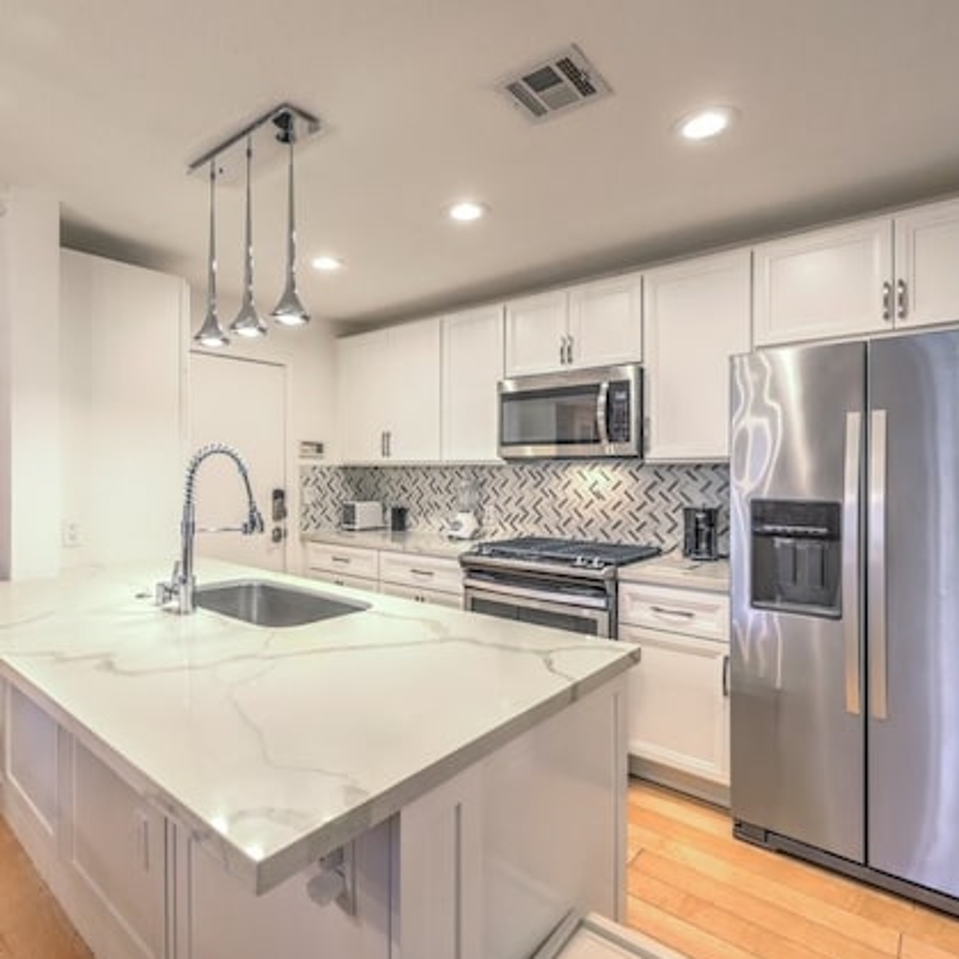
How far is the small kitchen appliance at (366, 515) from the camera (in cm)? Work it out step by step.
Opposite edges: (341, 516), (385, 516)
True size ≈ 30.2 cm
Size in the image = 385 − 341 = 44 px
Focal length ≈ 640 px
Distance from the camera = focal length × true size / size in the image = 640 × 30.2 / 44 = 439.3 cm
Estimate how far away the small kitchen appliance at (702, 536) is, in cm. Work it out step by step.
Opposite edges: (700, 505), (700, 560)
True size ≈ 25.5 cm
Size in the image = 560 − 505 = 55 px
Distance from the camera = focal length × true size / size in the image = 640 × 25.5 / 55 = 296.7 cm
